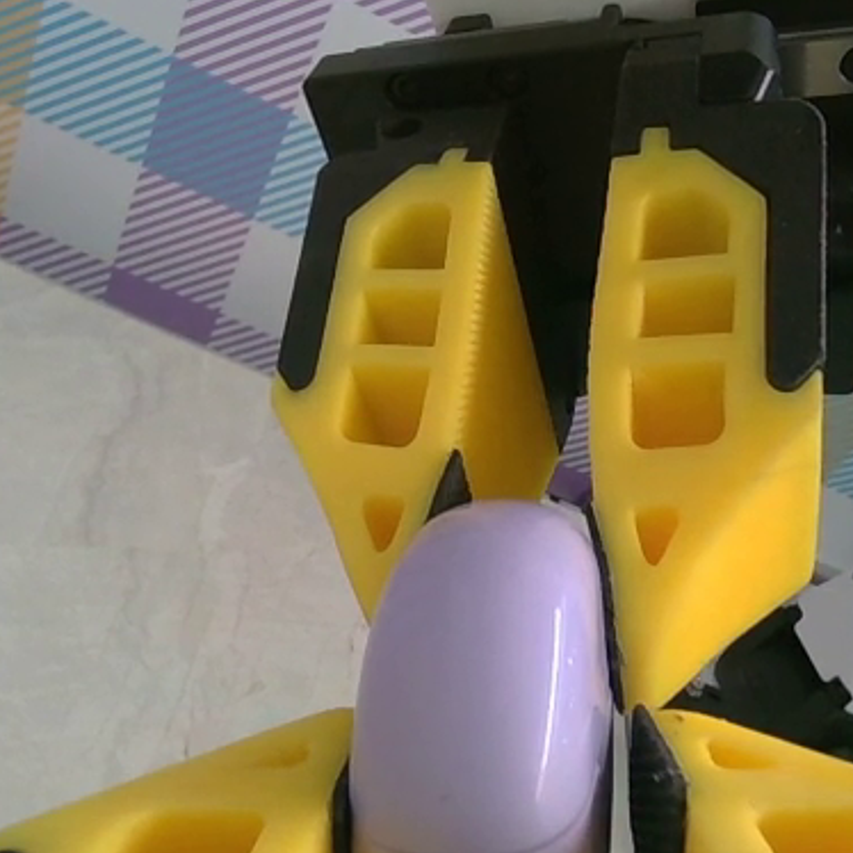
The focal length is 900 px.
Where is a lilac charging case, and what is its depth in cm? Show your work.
Location: (477, 712)
Endpoints: (354, 732), (612, 732)
Size in pixels = 612 - 354 = 258 px
Physical size ~ 2.1 cm
Distance = focal length * physical size / size in pixels = 900 * 2.1 / 258 = 7.3 cm
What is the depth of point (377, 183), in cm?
12.1
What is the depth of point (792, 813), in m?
0.067
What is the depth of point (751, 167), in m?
0.106
